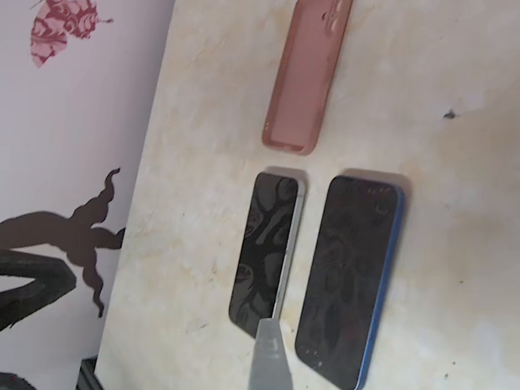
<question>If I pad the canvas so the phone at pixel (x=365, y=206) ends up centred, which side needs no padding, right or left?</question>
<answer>left</answer>
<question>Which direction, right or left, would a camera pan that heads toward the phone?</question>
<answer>right</answer>
